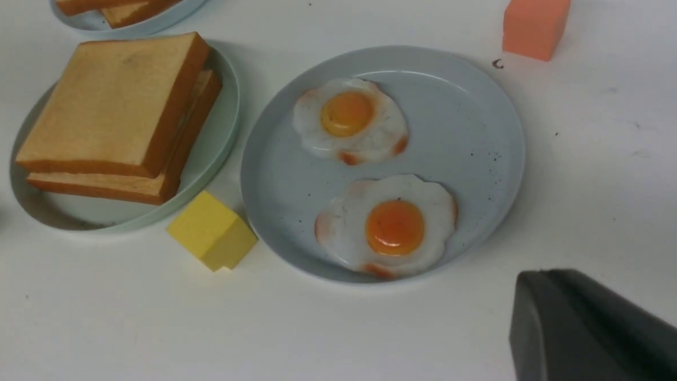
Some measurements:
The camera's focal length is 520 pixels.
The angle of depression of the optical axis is 57°.
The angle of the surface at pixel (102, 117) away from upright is 85°.
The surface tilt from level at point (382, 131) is 1°.
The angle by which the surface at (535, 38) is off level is 90°.
